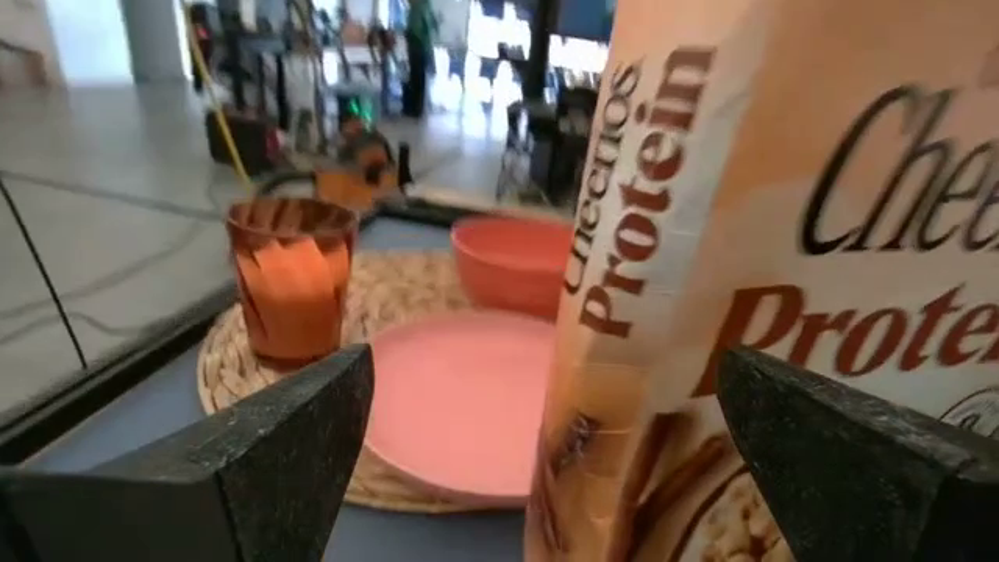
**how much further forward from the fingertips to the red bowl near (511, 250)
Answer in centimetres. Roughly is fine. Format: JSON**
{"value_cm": 42}

